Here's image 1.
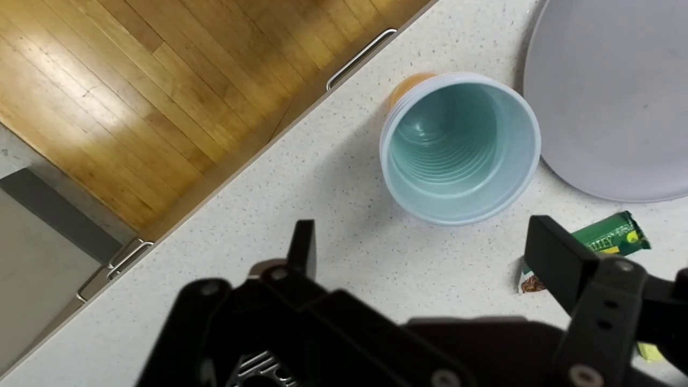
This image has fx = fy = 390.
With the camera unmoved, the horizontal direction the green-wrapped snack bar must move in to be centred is left.
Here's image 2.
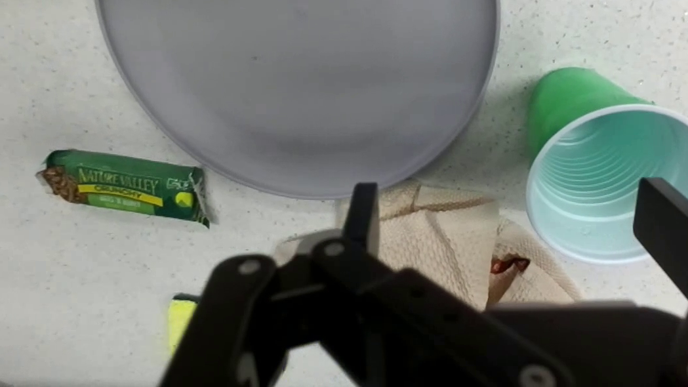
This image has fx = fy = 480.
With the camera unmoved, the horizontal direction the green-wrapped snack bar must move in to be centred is right.
